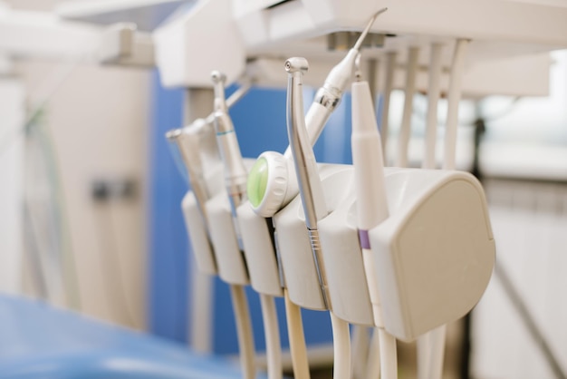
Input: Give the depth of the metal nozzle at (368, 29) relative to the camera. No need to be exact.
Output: 68cm.
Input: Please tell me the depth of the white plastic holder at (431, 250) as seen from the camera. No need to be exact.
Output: 63cm.
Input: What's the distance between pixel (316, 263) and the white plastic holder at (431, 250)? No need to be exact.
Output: 9cm.
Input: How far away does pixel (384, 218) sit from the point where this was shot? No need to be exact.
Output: 63cm.
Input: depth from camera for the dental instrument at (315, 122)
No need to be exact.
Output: 71cm.
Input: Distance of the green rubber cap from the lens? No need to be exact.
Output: 71cm.
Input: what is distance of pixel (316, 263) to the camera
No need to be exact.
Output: 69cm.
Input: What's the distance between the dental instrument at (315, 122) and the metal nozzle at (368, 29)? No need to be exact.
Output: 7cm.
